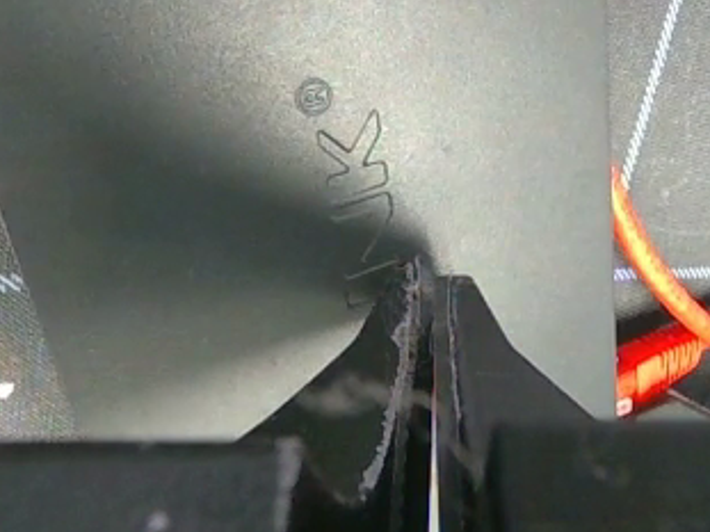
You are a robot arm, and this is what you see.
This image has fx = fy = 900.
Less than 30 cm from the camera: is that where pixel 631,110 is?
Yes.
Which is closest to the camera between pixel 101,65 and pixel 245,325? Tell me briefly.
The closer one is pixel 101,65.
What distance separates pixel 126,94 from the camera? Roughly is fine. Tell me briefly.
I'd estimate 12 cm.
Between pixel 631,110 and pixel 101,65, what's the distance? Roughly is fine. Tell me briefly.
Looks like 12 cm.
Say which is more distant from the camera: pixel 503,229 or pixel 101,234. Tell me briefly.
My answer is pixel 503,229.
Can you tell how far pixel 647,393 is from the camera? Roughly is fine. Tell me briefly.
The depth is 21 cm.
